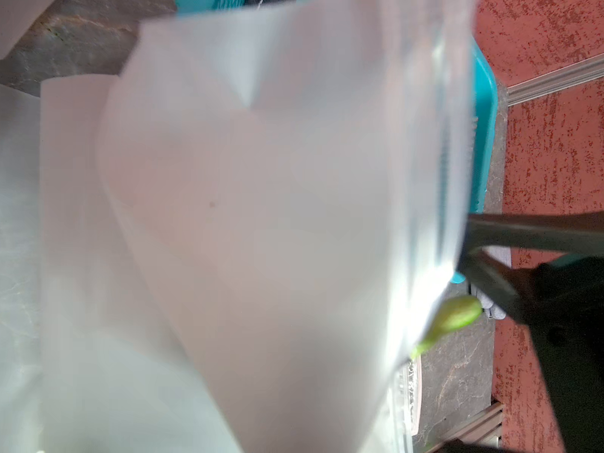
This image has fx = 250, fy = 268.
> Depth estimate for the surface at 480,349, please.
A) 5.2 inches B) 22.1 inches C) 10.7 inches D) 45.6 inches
B
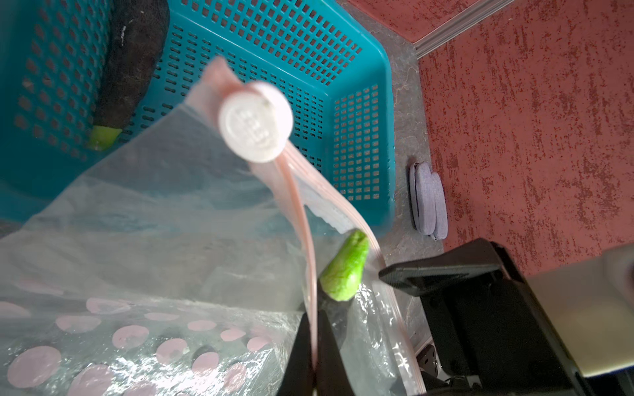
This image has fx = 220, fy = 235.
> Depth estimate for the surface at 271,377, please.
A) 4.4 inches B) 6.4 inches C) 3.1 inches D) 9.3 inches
D
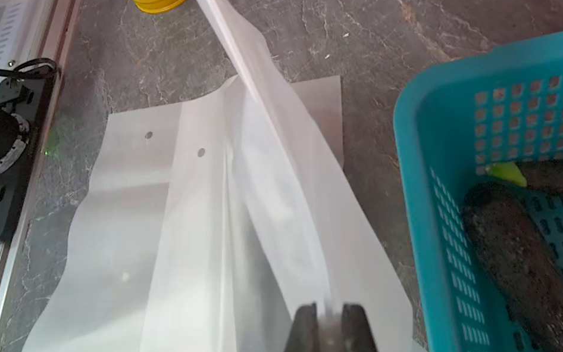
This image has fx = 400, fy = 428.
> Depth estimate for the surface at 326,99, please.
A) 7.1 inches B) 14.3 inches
B
